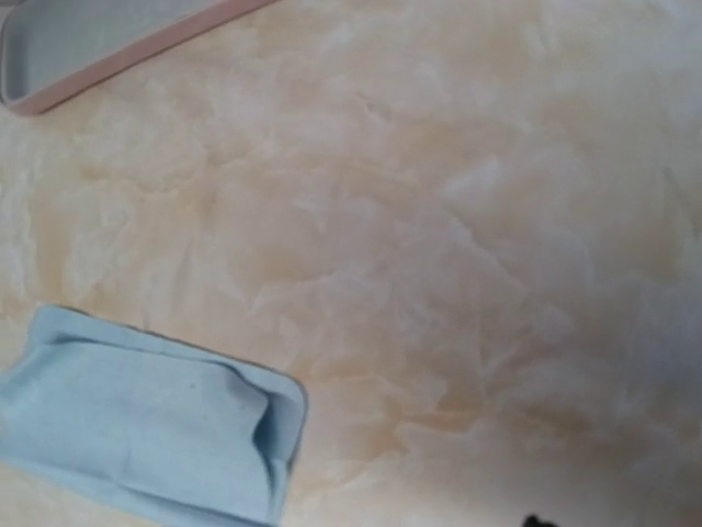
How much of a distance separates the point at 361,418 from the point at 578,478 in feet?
0.240

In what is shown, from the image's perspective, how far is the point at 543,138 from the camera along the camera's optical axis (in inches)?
7.35

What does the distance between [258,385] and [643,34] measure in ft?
0.628

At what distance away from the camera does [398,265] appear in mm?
191

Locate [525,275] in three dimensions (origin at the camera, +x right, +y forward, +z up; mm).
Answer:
(59, 179, -4)

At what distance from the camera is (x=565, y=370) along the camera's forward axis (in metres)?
0.170

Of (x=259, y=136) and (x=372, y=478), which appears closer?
(x=372, y=478)

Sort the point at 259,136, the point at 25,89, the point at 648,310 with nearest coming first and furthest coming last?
the point at 648,310 < the point at 259,136 < the point at 25,89

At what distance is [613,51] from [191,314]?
18.6 centimetres

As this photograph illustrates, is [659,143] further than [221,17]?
No

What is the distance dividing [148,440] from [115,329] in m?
0.047

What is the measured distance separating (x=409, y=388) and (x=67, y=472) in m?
0.148

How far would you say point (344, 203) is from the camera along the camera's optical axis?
0.201 meters

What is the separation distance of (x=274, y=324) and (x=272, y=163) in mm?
62

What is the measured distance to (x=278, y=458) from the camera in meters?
0.189

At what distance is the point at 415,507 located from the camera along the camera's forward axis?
174 millimetres

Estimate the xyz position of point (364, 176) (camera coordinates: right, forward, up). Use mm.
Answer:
(7, 201, 32)

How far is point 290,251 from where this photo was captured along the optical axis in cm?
20.3

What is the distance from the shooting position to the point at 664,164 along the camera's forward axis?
17.4cm

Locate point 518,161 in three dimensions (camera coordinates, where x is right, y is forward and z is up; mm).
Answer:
(60, 188, 35)

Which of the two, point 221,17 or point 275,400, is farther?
point 221,17

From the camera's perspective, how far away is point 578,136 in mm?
184

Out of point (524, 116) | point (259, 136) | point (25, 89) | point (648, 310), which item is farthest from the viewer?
point (25, 89)
